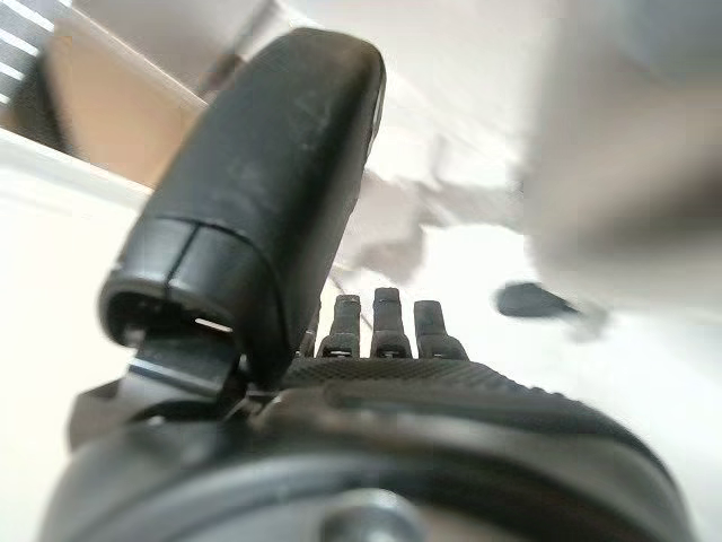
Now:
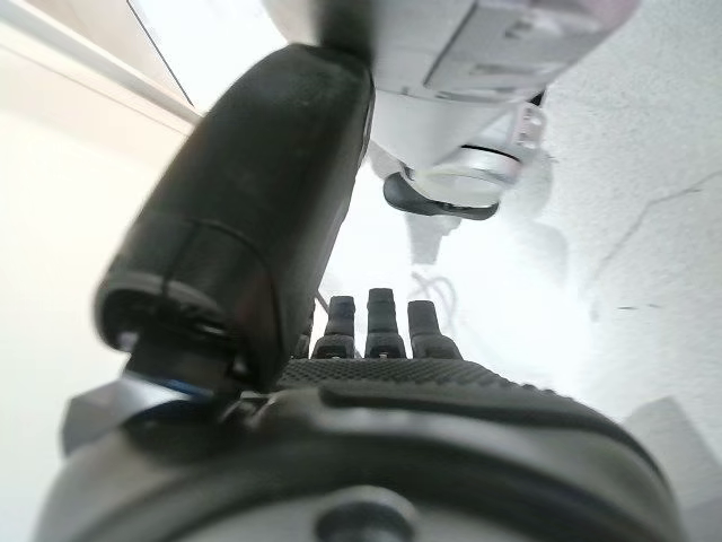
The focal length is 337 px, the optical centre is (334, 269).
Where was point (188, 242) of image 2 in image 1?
on the gripper
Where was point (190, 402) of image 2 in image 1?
on the gripper
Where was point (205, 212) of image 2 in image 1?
on the gripper
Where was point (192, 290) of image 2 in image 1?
on the gripper
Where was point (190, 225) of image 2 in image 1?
on the gripper
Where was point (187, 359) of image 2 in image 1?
on the gripper
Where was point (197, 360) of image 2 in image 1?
on the gripper
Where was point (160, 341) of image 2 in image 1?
on the gripper
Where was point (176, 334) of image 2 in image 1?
on the gripper
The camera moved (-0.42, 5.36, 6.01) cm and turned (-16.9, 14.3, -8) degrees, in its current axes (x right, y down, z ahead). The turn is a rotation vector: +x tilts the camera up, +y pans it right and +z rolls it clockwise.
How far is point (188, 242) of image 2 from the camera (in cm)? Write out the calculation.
Same point in image 1: it moves with the camera, so can't triangulate
Estimated depth ≈ 4.9 cm
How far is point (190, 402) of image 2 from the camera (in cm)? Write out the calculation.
Same point in image 1: it moves with the camera, so can't triangulate
Estimated depth ≈ 5.4 cm
